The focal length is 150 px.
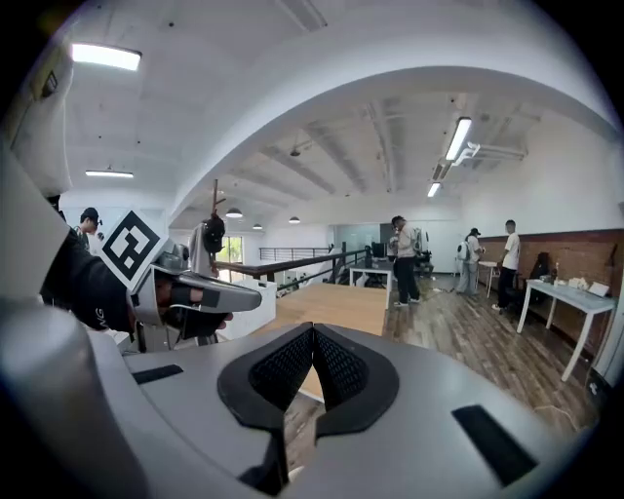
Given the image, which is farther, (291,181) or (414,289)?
(291,181)

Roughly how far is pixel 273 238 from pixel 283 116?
19.461ft

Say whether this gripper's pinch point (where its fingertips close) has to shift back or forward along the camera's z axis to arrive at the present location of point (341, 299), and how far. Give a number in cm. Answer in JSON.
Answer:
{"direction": "forward", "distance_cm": 101.0}

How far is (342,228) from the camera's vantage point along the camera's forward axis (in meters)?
6.35

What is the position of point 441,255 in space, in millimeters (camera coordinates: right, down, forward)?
(4798, 208, 4499)

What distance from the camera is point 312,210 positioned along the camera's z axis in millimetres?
6220

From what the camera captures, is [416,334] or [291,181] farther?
[291,181]

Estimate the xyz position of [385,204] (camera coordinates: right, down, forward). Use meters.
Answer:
(2.882, -1.868, 5.413)

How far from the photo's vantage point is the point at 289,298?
1128mm

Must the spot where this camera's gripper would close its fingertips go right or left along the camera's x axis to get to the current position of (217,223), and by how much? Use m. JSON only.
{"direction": "left", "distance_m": 0.662}

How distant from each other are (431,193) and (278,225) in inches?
242.48

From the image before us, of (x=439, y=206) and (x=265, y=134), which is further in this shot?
(x=439, y=206)

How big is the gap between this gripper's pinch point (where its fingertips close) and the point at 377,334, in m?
0.71

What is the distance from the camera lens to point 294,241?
6349 millimetres

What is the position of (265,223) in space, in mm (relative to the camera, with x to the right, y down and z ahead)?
(-2265, -1244, 6549)

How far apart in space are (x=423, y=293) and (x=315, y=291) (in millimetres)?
3284

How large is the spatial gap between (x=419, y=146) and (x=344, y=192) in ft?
11.21

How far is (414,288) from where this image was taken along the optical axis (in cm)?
265.1

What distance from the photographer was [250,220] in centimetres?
635.4

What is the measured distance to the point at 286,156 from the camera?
3.46 meters

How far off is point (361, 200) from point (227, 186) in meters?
5.06

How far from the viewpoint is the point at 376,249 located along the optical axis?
4.12 m

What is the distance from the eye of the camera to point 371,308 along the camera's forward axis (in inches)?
36.60

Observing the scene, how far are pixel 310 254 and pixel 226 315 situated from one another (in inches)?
238.27

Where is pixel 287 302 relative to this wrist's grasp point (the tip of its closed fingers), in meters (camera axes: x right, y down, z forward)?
(-0.196, 0.340, 0.942)

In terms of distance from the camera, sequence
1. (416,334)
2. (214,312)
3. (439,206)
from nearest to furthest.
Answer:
(214,312)
(416,334)
(439,206)

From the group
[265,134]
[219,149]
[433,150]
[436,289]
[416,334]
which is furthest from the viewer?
[436,289]
